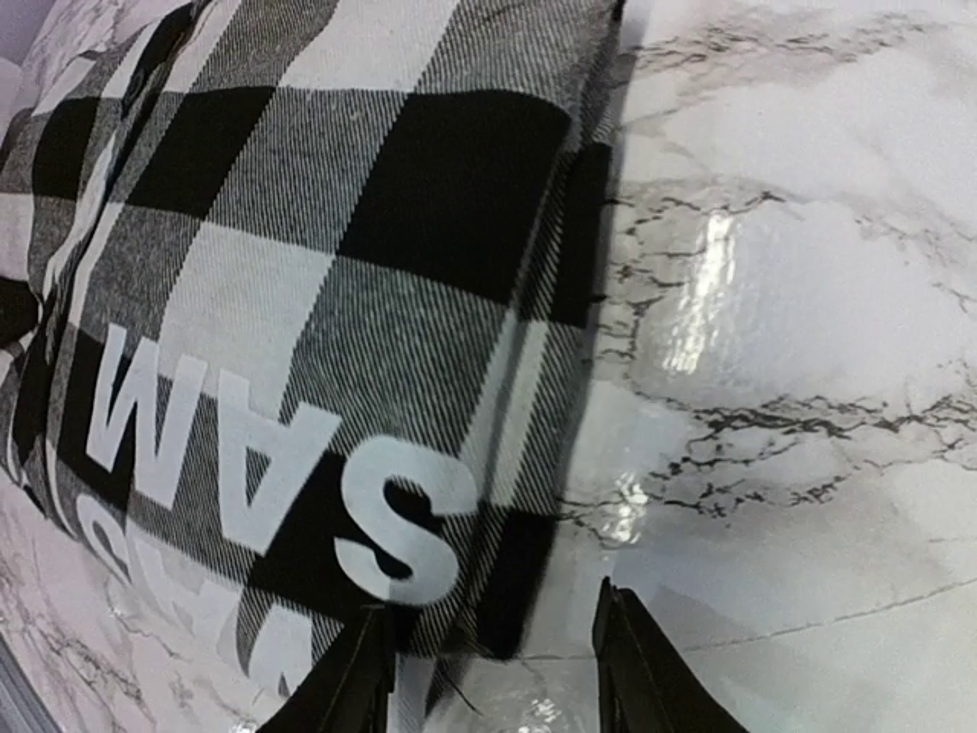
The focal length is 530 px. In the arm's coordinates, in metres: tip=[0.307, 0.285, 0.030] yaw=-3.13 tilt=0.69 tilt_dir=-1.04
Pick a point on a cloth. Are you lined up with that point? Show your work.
Cloth: at (299, 225)
Where the gripper would land, going straight down: (494, 618)
Gap right in the picture ~ -0.035 m
Gap up in the picture ~ 0.081 m
Picture right, in the arm's axes = (cos(yaw), sin(yaw)) = (cos(-3.13), sin(-3.13)) = (-1.000, -0.012)
Picture up, in the arm's axes = (-sin(yaw), cos(yaw)) = (0.012, -1.000)
Move = gap right * picture right + gap up * picture up = -0.035 * (-1.000, -0.012) + 0.081 * (0.012, -1.000) = (0.036, -0.081) m
New position = tip + move = (0.307, 0.285) + (0.036, -0.081) = (0.343, 0.204) m
Distance to move = sqrt(0.036**2 + (-0.081)**2) = 0.089 m
Lined up (within 0.02 m)? 0.089 >= 0.02, so no
